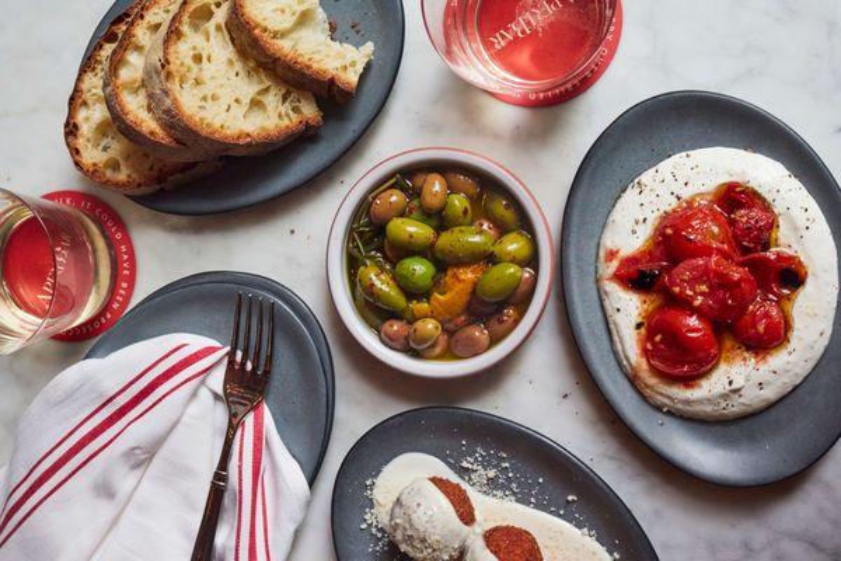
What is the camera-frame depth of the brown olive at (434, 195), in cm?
60.0
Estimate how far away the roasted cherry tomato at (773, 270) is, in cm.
59.3
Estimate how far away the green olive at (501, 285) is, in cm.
58.2
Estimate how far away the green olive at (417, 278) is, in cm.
59.3
